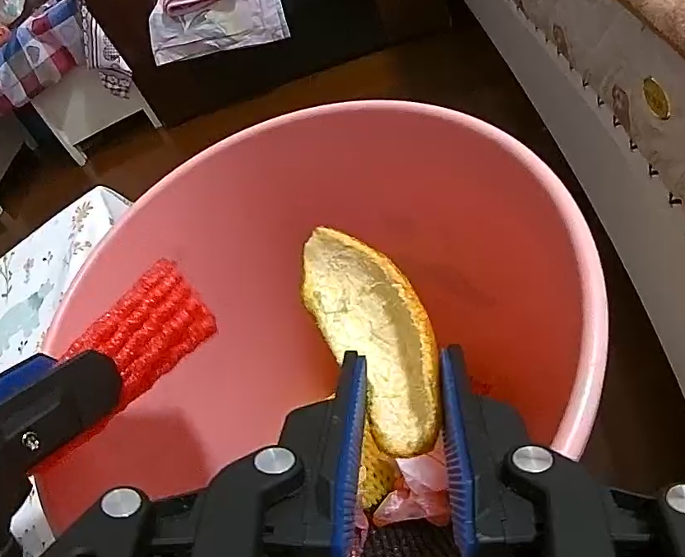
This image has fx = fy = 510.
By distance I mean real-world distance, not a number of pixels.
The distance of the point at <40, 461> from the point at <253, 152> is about 179 millimeters.
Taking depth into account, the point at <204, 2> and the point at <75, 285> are 1111 millimeters apart.
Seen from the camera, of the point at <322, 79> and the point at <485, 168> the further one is the point at <322, 79>.
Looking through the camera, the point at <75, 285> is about 217 millimeters away.
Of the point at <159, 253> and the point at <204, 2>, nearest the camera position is the point at <159, 253>.
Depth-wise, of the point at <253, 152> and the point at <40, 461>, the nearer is the point at <40, 461>.
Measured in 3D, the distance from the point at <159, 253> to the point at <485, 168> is 162 millimeters.
